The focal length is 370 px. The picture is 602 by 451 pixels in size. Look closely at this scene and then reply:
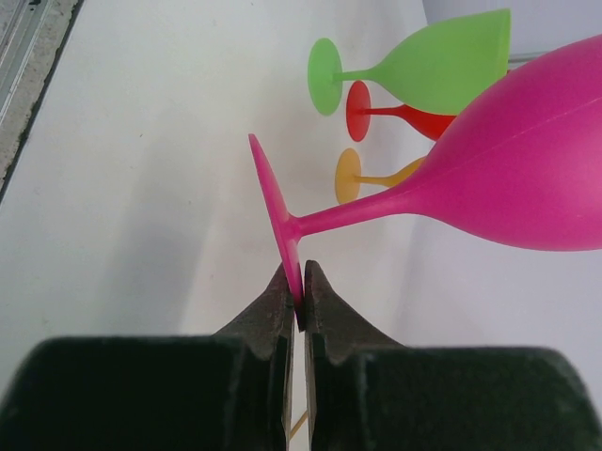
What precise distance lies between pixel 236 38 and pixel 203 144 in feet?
0.28

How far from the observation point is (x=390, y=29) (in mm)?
527

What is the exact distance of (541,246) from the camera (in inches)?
4.89

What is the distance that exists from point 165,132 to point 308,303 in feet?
0.56

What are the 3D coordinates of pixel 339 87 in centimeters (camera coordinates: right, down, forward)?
(3.9, -15.4, 41.0)

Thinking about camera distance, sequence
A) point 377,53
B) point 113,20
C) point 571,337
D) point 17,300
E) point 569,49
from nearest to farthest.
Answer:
point 569,49
point 17,300
point 113,20
point 377,53
point 571,337

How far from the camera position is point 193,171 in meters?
0.25

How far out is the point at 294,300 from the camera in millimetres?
103

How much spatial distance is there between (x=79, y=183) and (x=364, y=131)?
375 millimetres

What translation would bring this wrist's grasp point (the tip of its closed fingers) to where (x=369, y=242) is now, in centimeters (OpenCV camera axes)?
(10.2, 1.0, 41.5)

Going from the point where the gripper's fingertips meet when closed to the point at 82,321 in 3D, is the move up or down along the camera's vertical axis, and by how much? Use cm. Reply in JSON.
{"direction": "down", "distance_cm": 3.5}

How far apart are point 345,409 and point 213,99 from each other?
25.3 cm

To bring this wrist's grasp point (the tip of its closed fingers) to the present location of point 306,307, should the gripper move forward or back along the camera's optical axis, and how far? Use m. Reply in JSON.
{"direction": "back", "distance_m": 0.054}

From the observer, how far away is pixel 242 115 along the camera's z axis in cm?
28.4

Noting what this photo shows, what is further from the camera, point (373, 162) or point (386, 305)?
point (386, 305)

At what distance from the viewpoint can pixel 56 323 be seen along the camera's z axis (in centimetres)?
18.5

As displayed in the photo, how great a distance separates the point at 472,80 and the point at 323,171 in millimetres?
173

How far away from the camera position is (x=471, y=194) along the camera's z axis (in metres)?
0.12

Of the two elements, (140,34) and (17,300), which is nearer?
(17,300)

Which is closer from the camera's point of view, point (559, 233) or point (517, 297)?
point (559, 233)

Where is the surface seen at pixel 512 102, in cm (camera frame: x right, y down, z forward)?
(6.7, -3.9, 11.7)

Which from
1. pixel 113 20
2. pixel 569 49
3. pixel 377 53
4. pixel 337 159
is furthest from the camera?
pixel 377 53

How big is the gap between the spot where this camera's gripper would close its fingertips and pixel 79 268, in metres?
0.12

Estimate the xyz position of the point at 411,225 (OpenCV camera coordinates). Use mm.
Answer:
(227, 1, 775)

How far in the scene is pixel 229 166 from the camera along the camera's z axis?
11.00 inches

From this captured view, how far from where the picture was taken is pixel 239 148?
0.29 m

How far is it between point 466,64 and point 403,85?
57 mm
